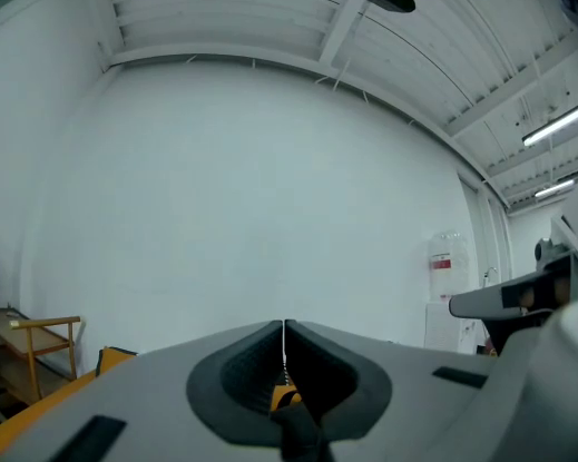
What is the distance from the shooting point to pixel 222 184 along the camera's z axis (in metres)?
0.733

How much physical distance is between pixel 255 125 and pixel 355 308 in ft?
3.724

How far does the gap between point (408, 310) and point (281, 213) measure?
97.1 centimetres

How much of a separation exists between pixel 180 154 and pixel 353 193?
94.9 cm

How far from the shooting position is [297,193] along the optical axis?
32.81 inches

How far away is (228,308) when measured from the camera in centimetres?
61.6

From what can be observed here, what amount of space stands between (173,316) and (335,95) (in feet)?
6.010

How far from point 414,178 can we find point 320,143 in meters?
0.866

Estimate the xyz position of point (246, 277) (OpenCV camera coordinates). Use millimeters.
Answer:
(-175, 195, 668)

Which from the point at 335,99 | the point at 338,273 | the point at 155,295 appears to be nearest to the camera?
the point at 155,295

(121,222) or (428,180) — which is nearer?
(121,222)

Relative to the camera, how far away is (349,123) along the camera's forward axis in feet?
3.651

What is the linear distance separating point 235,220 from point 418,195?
1.337 metres

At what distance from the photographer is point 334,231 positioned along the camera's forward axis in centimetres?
84.1

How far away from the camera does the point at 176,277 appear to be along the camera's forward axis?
0.583 metres

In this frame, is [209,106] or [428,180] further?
[428,180]

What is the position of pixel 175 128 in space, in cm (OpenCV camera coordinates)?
(-61.0, -57.3, 73.1)

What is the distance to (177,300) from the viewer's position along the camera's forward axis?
0.564m

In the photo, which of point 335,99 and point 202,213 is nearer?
point 202,213

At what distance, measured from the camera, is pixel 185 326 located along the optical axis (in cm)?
54.6

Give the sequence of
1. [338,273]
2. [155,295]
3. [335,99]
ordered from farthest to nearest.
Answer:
[335,99]
[338,273]
[155,295]

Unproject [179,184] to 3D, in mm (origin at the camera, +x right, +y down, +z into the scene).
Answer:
(-499, -222, 676)

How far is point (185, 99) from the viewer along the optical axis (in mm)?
793
